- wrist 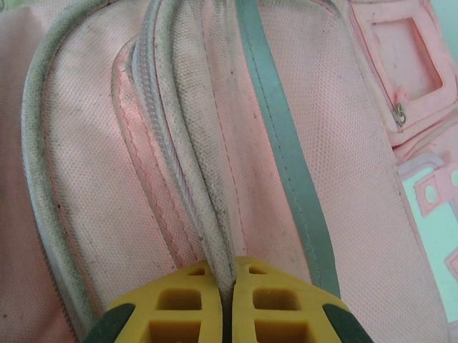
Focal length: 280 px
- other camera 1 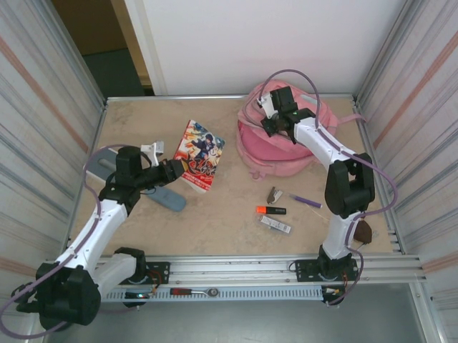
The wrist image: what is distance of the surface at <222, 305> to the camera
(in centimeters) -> 6.5
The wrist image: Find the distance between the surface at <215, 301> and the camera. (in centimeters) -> 6.4
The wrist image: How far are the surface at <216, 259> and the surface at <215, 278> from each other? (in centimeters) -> 0.5
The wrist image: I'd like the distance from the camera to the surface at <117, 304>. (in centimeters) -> 6.3
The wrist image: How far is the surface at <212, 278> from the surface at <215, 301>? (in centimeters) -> 1.1
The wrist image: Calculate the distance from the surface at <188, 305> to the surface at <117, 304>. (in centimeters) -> 1.8
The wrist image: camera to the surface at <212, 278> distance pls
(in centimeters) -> 7.6
